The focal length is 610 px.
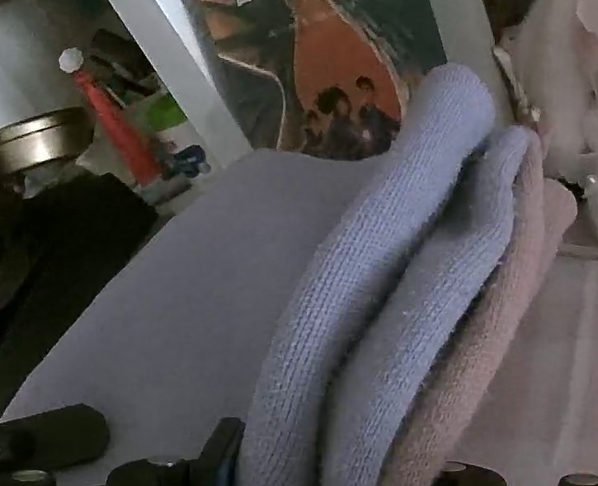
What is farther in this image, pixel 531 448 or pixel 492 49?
pixel 492 49

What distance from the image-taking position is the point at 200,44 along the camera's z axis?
387 mm

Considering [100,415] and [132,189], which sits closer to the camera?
[100,415]

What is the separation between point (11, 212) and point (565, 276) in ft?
1.71

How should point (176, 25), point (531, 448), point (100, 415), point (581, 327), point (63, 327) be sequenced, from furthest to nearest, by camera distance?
point (63, 327) > point (176, 25) > point (581, 327) > point (531, 448) > point (100, 415)

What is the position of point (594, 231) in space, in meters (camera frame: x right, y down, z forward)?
(0.149, -0.008, 0.286)

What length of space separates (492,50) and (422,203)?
0.23 meters

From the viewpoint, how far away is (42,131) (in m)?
0.60

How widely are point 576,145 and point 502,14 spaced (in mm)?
108

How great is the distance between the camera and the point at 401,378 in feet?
0.30

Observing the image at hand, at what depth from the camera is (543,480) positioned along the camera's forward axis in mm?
206

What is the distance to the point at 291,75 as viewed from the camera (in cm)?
34.0

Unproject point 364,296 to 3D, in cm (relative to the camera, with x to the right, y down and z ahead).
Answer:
(1.1, 0.9, 10.0)

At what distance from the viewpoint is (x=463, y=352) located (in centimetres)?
9.6

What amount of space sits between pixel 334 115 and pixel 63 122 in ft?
1.31

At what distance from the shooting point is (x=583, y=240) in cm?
28.7

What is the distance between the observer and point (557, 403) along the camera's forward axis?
23.0cm
